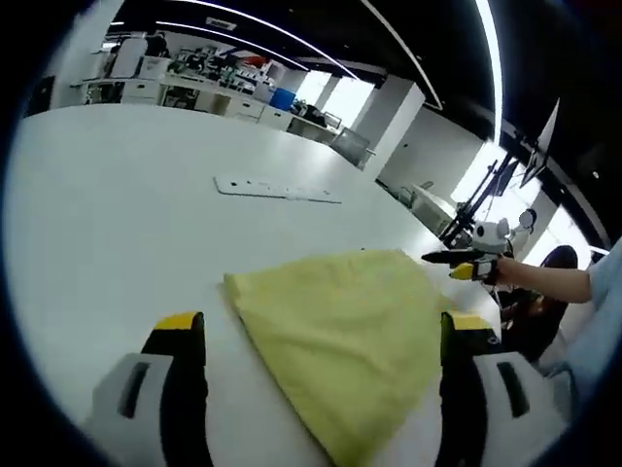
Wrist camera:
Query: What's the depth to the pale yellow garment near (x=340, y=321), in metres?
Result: 0.20 m
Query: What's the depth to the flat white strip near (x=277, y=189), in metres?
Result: 0.38 m
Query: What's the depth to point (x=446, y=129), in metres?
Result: 3.74 m
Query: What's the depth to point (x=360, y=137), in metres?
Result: 2.67 m
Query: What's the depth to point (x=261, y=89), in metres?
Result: 2.04 m
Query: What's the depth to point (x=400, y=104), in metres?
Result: 3.30 m
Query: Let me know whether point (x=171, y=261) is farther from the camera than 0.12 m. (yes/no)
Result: yes
